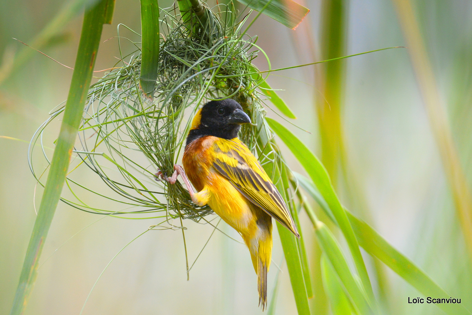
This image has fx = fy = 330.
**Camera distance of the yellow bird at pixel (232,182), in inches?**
8.6 inches

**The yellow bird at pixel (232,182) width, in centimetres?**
5.1 centimetres

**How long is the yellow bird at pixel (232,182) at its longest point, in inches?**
5.4 inches

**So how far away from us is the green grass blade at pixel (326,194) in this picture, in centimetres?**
22.4 centimetres

